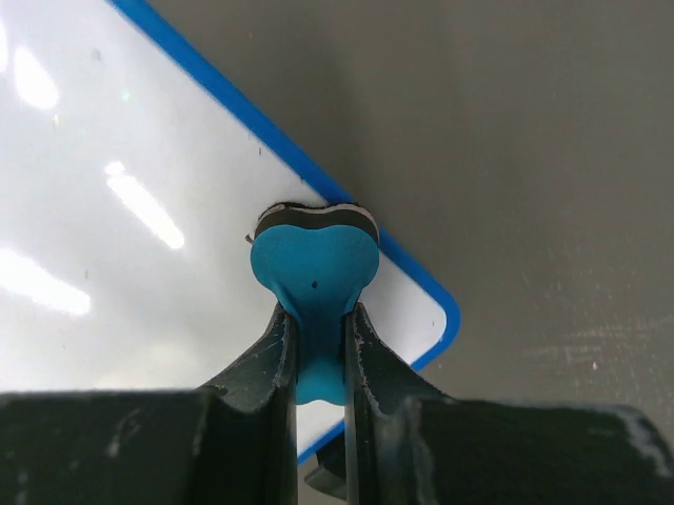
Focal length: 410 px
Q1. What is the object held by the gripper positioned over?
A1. It is over the white board, near its rounded corner.

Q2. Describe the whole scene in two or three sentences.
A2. A dark two-fingered gripper holds a teal eraser with a dark pad at its far end, over a glossy white board with a blue border. The board lies on a plain grey-brown surface, and bright light reflections show on its left side.

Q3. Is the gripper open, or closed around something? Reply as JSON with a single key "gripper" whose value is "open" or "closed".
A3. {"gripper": "closed"}

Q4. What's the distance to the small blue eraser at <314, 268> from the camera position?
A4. 12.2 cm.

